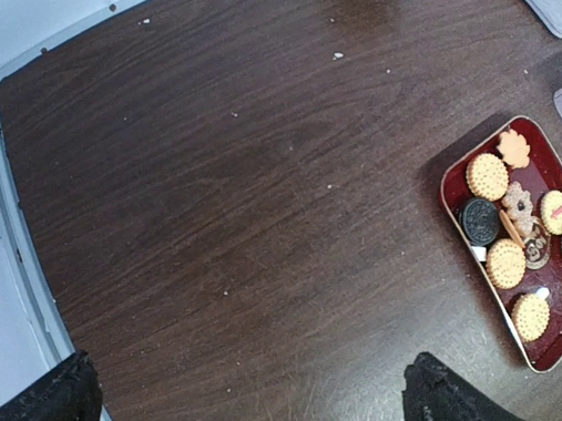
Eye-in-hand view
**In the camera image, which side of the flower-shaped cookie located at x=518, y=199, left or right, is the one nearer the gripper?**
Left.

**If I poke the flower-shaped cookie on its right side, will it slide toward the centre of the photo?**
Yes.

